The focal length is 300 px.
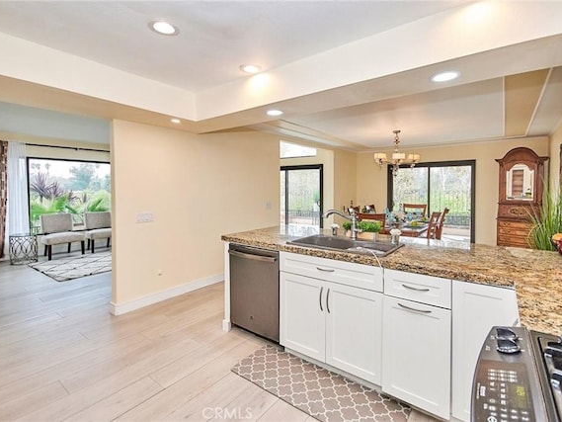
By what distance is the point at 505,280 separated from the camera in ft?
5.02

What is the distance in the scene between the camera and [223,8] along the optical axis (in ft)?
5.84

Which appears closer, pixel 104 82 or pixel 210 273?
pixel 104 82

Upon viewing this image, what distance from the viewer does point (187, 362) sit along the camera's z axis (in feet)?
8.22

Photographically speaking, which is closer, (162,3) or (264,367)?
(162,3)

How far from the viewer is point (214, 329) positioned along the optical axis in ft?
10.0

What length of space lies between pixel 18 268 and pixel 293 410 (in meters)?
5.91

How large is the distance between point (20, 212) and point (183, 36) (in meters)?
6.22

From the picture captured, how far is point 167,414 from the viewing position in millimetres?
1931

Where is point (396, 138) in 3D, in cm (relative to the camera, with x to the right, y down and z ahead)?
(209, -130, 541)

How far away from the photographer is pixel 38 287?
173 inches

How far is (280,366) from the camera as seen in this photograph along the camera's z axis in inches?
95.4

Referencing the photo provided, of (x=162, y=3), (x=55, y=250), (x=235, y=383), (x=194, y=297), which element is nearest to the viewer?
(x=162, y=3)

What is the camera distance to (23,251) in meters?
6.03

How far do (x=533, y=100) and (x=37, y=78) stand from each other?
4.79 meters

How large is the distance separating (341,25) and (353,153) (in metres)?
6.06

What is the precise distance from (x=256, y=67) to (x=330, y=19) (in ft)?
2.97

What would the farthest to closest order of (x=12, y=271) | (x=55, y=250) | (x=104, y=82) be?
(x=55, y=250)
(x=12, y=271)
(x=104, y=82)

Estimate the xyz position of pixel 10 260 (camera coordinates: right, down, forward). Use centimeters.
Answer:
(-515, 94, 582)

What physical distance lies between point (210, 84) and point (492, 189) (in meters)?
6.03

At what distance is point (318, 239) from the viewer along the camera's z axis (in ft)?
9.35

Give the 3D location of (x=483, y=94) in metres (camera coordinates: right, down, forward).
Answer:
(2.23, -1.28, 3.28)

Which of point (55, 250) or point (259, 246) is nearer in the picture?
point (259, 246)
